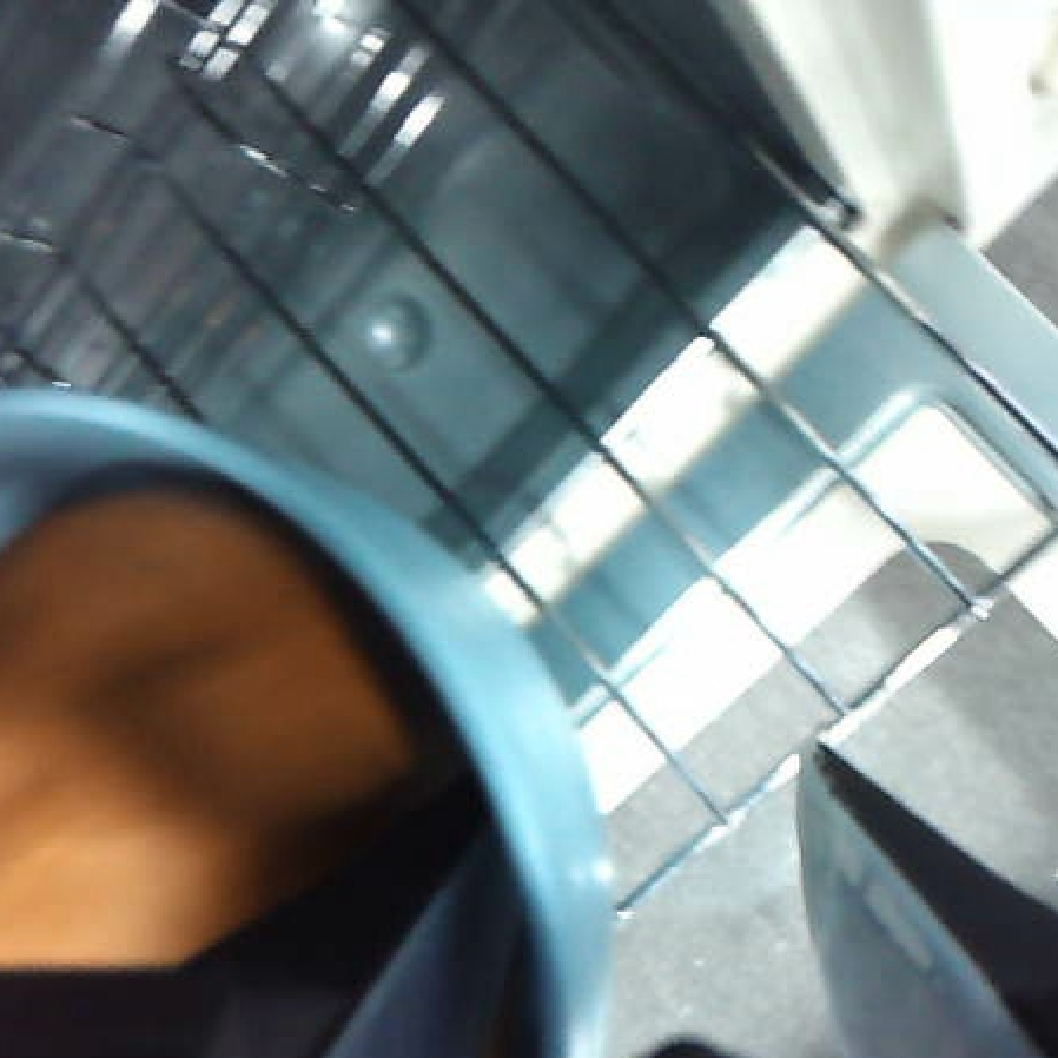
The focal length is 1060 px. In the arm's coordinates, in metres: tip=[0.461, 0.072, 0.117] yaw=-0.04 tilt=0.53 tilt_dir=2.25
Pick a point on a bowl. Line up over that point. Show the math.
Bowl: pixel (503, 710)
Where the gripper would land: (672, 767)
Error right in the image: about -0.003 m
Error up in the image: about 0.011 m
Image right, in the arm's axes = (cos(yaw), sin(yaw)) = (cos(-0.04), sin(-0.04)) = (0.999, -0.040)
Image up, in the arm's axes = (-sin(yaw), cos(yaw)) = (0.040, 0.999)
Move = error right * image right + error up * image up = -0.003 * (0.999, -0.040) + 0.011 * (0.040, 0.999) = (-0.003, 0.011) m
New position = tip + move = (0.461, 0.072) + (-0.003, 0.011) = (0.458, 0.083) m
Distance to move = sqrt((-0.003)^2 + 0.011^2) = 0.011 m
Lined up to begin with (within 0.02 m)? 0.011 < 0.02, so yes
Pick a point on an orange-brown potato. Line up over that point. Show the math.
Orange-brown potato: pixel (140, 734)
Where the gripper would land: (672, 767)
Error right in the image: about -0.046 m
Error up in the image: about 0.006 m
Image right, in the arm's axes = (cos(yaw), sin(yaw)) = (cos(-0.04), sin(-0.04)) = (0.999, -0.040)
Image up, in the arm's axes = (-sin(yaw), cos(yaw)) = (0.040, 0.999)
Move = error right * image right + error up * image up = -0.046 * (0.999, -0.040) + 0.006 * (0.040, 0.999) = (-0.046, 0.008) m
New position = tip + move = (0.461, 0.072) + (-0.046, 0.008) = (0.415, 0.080) m
Distance to move = sqrt((-0.046)^2 + 0.008^2) = 0.047 m
Lined up to begin with (within 0.02 m)? 0.047 >= 0.02, so no
